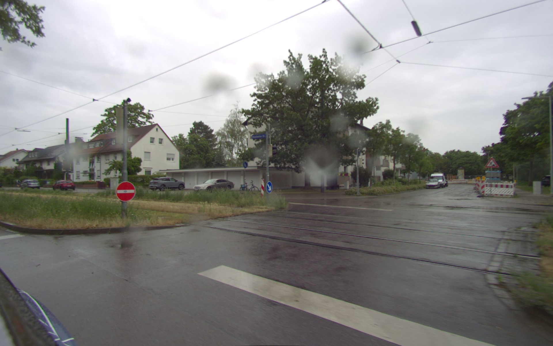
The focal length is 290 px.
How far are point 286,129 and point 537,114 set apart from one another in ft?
75.5

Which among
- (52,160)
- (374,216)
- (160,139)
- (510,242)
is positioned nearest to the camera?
(374,216)

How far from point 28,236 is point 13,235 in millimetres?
679

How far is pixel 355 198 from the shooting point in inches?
864

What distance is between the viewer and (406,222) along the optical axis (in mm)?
9178

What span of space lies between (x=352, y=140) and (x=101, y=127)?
2983 inches

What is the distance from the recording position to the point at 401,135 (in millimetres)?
32801

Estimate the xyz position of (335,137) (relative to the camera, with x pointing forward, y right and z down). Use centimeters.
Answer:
(3251, 722, -374)

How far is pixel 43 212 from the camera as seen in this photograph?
968cm

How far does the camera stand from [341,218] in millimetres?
9937

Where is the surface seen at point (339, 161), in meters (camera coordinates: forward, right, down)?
(30.17, 7.03, -1.07)

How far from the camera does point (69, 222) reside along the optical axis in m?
8.13

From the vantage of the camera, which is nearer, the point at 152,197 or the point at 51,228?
the point at 51,228

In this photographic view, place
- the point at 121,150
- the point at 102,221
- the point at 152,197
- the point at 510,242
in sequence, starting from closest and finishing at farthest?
the point at 102,221
the point at 152,197
the point at 510,242
the point at 121,150

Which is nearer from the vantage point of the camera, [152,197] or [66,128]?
[152,197]

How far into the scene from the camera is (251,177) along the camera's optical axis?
105 feet

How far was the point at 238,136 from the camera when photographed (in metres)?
53.1

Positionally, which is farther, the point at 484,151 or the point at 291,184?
the point at 484,151

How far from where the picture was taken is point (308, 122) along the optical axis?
78.3 ft

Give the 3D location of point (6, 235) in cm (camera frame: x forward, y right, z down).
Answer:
(757, -701, 162)

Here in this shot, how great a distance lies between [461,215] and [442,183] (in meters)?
41.2

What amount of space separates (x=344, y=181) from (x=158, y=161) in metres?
33.2

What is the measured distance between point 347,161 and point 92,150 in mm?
50083
